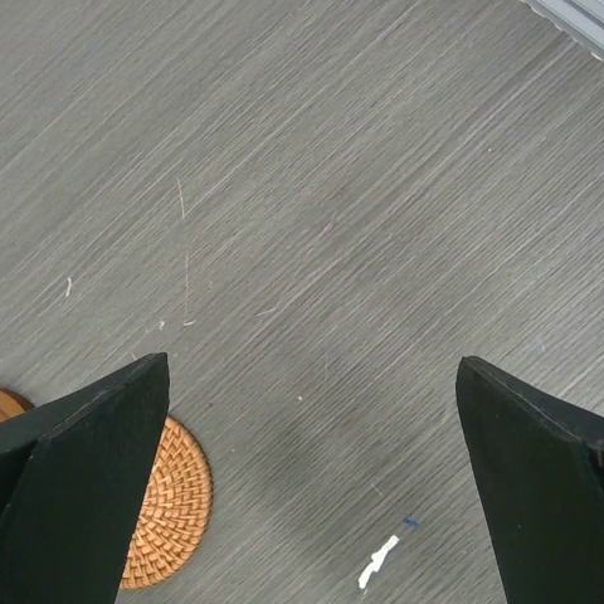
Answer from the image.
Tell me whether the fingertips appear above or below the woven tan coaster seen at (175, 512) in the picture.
above
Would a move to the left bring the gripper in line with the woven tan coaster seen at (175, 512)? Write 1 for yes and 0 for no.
1
